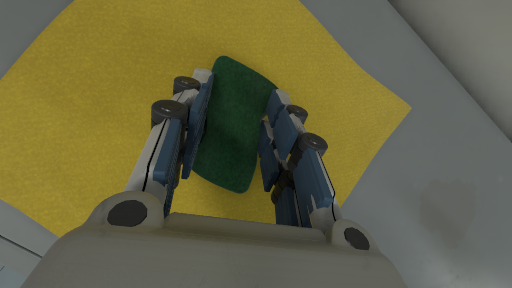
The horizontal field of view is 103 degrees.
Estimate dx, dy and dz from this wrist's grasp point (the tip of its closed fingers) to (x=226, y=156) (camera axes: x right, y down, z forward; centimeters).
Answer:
(-1.0, 2.6, 1.4)

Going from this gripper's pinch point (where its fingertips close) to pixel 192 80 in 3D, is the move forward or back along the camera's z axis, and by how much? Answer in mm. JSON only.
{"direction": "back", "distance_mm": 29}

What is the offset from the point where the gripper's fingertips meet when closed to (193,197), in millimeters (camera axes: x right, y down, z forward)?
(-43, 65, 40)

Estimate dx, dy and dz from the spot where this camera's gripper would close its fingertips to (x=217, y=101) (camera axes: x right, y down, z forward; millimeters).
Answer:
(-16, -16, 11)

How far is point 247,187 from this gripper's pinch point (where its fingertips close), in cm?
5.5

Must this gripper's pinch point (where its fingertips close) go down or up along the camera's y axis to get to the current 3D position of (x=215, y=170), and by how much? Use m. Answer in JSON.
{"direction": "down", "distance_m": 0.037}

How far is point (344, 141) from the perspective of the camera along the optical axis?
0.223 metres

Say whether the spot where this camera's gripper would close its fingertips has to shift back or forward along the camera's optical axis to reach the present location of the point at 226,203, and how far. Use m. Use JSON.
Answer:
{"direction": "forward", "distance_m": 0.047}

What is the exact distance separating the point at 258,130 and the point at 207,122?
4.0 centimetres

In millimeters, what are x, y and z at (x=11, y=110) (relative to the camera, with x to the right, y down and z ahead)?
(-184, -25, 155)

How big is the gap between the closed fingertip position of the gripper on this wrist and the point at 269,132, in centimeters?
2.7

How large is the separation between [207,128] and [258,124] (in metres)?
0.039

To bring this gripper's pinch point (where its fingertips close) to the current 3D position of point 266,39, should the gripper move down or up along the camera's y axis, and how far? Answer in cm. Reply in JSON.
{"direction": "up", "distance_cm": 8.6}

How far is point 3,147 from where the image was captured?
15.4 centimetres

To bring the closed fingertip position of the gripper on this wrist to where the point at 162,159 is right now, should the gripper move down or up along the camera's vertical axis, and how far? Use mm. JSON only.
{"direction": "down", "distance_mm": 21}

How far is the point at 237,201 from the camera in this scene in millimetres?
197

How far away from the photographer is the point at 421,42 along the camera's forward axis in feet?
0.811

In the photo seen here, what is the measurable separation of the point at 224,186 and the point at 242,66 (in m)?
0.096

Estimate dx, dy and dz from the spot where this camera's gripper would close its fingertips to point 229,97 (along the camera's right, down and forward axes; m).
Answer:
(-0.007, -0.020, 0.014)

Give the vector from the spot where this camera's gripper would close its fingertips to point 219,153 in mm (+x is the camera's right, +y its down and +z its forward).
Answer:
(-15, 24, 13)
